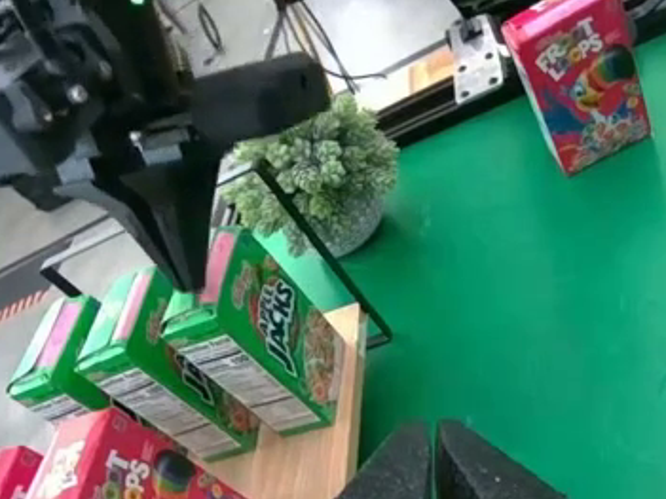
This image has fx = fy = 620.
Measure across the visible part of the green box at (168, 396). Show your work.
Actual span ≈ 12.7 cm
Endpoints: (104, 296), (209, 460)
Apparent span = √((209 − 104)² + (460 − 296)²) = 195 px
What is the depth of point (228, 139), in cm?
25.3
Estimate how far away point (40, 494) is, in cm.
28.7
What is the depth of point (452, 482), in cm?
8.6
